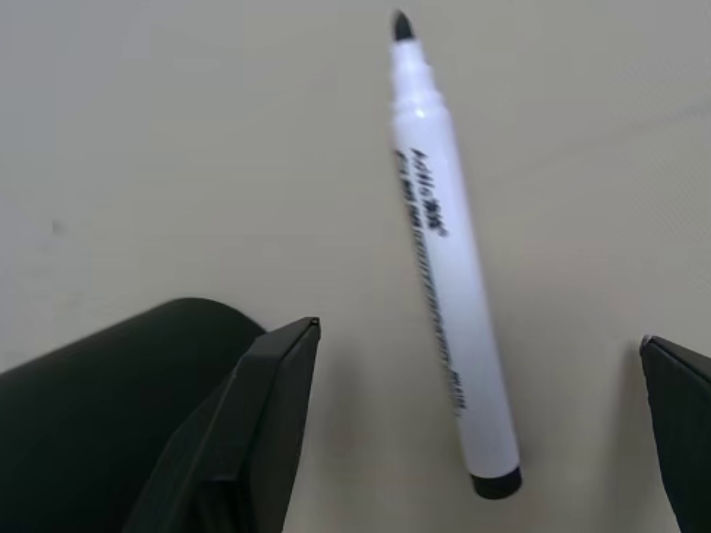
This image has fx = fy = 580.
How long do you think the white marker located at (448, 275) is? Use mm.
Maybe 122 mm.
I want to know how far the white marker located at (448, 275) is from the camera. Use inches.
Close to 5.3 in.
